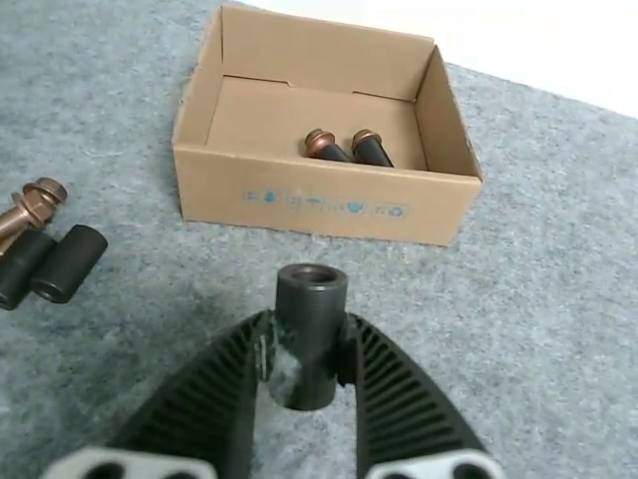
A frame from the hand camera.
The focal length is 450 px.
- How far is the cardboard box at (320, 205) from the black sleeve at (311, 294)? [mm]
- 119 millimetres.
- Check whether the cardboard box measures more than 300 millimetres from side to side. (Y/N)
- N.
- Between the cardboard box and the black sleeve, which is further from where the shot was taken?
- The cardboard box.
